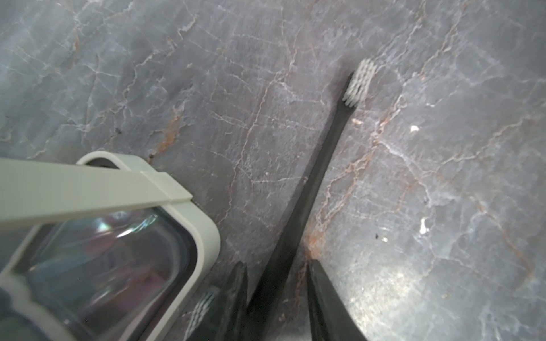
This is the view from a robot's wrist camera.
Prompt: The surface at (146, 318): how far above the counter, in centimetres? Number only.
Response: 1.8

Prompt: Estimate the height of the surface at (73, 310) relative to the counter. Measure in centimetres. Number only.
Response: 2.1

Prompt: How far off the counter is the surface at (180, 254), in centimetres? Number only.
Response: 1.8

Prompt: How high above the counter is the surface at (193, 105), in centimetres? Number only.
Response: 0.0

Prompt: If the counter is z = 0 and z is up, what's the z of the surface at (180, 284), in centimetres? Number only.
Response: 1.7

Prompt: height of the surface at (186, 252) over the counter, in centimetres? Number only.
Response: 1.7

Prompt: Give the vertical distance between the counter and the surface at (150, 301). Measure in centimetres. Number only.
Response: 1.8

